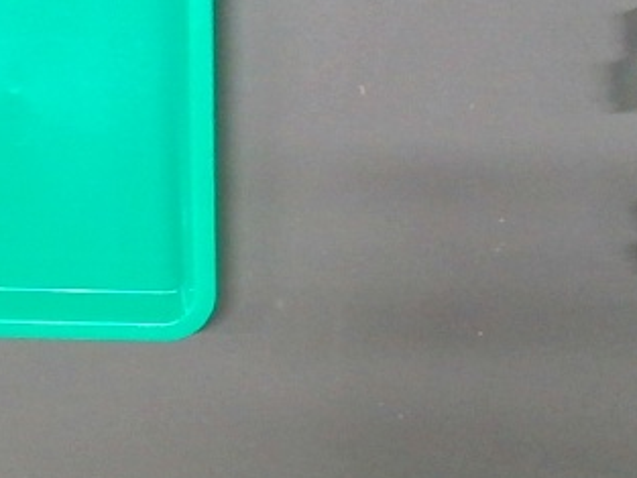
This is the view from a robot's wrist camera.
From where this photo was taken, how far away is point (68,426)? Reply in plain English. I'd estimate 594 millimeters.
How long would a straight line from point (68,426) to point (265,460) be? Reply in plain English. They're about 154 millimeters apart.
If you stretched a string from point (121,92) straight to point (570,271), how long would it be? Reply in plain English. It comes to 333 millimeters.
Which has more distance from the camera: point (121,92) or point (493,403)? Reply in plain English. Point (493,403), it's more distant.
